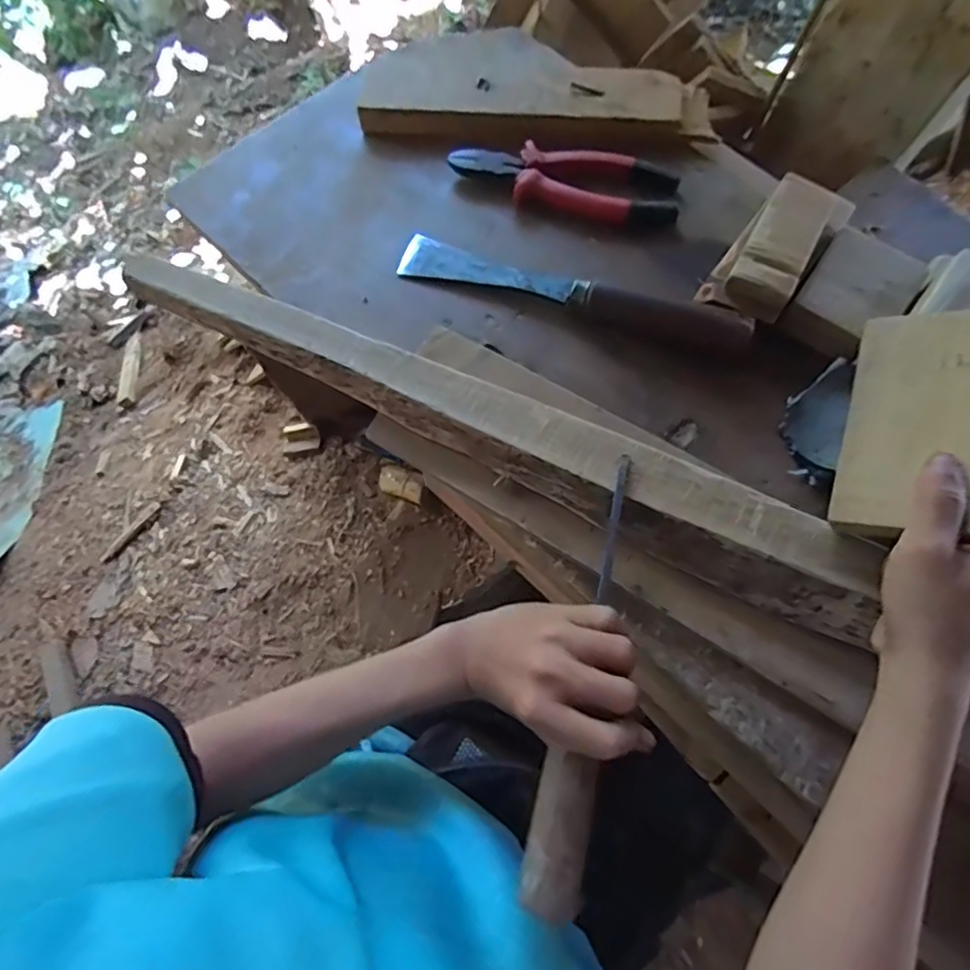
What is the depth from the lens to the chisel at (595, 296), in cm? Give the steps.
Edges: (403, 255), (751, 340)
Actual size parallel to the image plane ≈ 26.6 cm
Size in the image = sqrt((751 - 403)^2 + (340 - 255)^2) = 358 px
Focal length ≈ 570 px
Distance from the camera = focal length * actual size / size in the image = 570 * 26.6 / 358 = 42.4 cm
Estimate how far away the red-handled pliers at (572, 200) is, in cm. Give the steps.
Edges: (448, 163), (676, 202)
Actual size parallel to the image plane ≈ 18.7 cm
Size in the image = sqrt((676 - 448)^2 + (202 - 163)^2) = 231 px
Distance from the camera = focal length * actual size / size in the image = 570 * 18.7 / 231 = 46.1 cm
